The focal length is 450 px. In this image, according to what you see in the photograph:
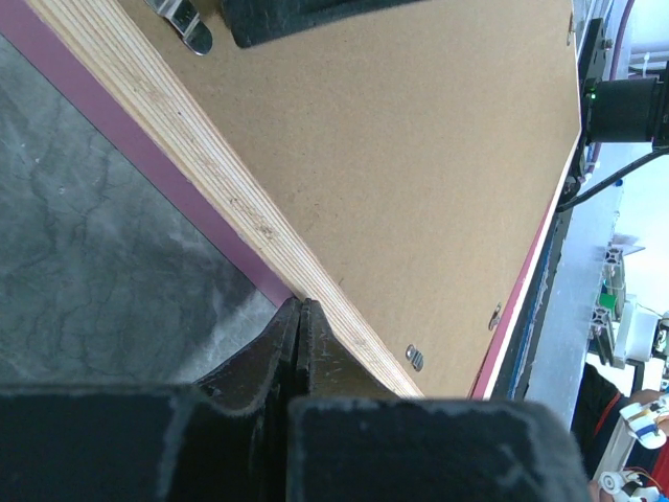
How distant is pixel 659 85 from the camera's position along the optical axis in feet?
1.424

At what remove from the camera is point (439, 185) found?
0.763 feet

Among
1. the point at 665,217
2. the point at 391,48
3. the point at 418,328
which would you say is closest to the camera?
the point at 391,48

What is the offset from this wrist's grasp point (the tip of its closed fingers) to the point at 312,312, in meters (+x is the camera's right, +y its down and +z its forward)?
(0.004, -0.001, -0.023)

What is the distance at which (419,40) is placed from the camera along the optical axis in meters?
0.197

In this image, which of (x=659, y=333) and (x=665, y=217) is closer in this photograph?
(x=659, y=333)

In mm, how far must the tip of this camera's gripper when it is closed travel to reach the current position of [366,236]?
52

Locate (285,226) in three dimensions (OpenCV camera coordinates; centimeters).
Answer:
(-1.5, -0.7, 13.6)

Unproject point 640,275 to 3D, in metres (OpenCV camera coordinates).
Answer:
(1.467, 0.118, 2.189)

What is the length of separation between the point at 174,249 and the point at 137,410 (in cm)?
10.3

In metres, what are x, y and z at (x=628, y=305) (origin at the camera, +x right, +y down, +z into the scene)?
(0.652, 0.122, 1.010)

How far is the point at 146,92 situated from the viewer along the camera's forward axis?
9.8cm

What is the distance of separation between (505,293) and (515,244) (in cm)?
3.8

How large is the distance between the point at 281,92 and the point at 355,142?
0.042 metres

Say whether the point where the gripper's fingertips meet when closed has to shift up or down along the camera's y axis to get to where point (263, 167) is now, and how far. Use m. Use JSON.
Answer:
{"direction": "up", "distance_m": 0.044}

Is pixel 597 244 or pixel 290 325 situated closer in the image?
pixel 290 325

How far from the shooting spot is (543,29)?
0.317 m

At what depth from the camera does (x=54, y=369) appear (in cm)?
10.8

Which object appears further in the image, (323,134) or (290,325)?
(323,134)

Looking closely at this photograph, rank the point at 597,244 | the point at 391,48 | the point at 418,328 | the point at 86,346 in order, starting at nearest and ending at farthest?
the point at 86,346 < the point at 391,48 < the point at 418,328 < the point at 597,244

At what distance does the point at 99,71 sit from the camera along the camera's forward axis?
0.092m

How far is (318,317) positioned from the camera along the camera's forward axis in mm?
122

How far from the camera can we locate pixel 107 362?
0.388ft

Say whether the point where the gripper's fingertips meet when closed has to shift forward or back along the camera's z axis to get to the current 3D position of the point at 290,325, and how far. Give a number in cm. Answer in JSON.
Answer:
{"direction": "back", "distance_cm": 3.4}

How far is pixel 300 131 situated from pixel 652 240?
7.766 ft

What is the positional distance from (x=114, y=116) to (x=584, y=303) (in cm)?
77.6

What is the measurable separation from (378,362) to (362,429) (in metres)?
0.169
